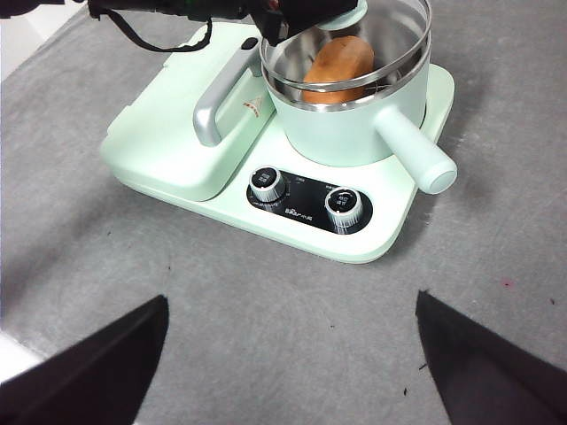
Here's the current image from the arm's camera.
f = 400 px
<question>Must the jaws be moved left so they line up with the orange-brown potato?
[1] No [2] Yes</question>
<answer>1</answer>
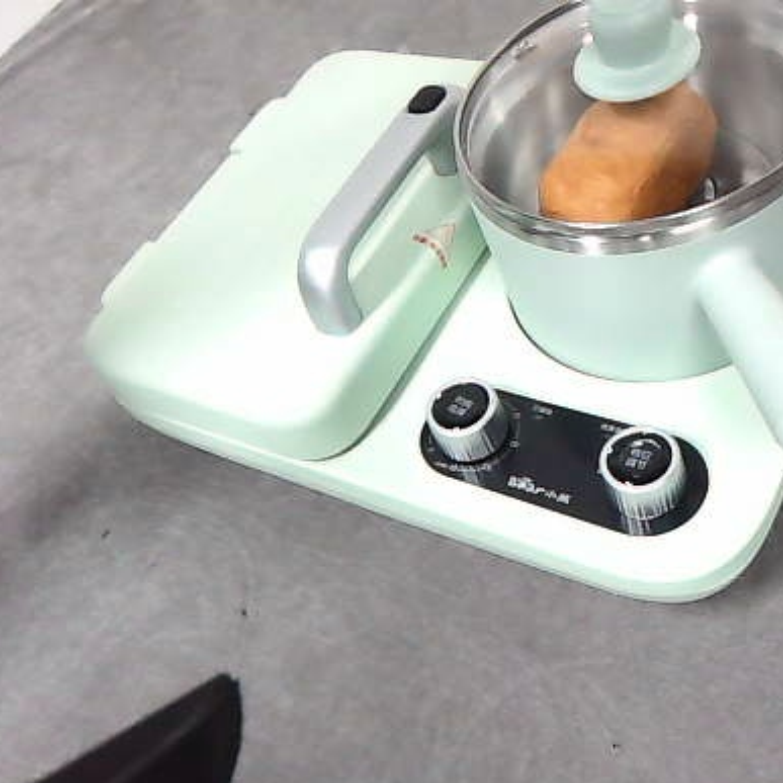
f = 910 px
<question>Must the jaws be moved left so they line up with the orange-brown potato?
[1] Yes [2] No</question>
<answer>2</answer>
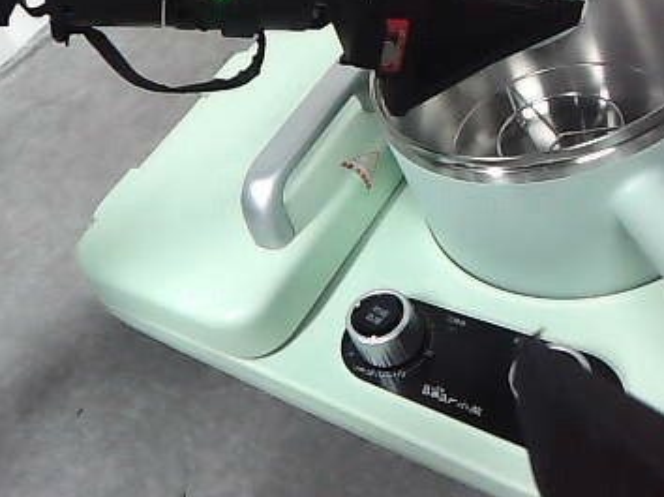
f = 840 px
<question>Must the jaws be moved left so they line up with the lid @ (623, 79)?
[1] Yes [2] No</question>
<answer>2</answer>
